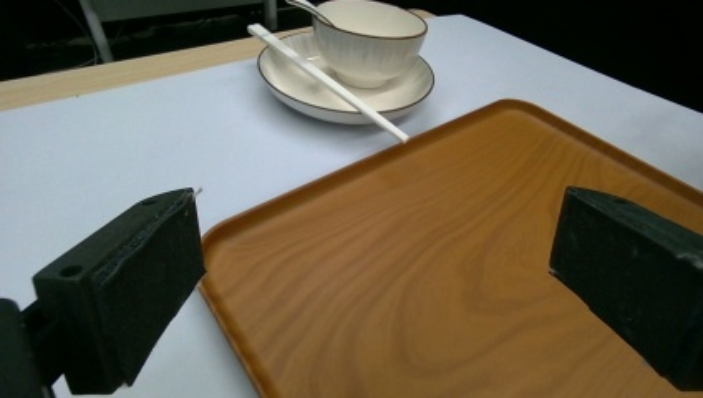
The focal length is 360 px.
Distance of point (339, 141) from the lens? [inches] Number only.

12.8

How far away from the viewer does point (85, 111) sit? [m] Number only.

0.312

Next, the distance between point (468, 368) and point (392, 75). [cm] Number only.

27.4

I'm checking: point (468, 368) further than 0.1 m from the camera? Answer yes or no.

yes

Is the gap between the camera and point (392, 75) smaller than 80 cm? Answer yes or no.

yes

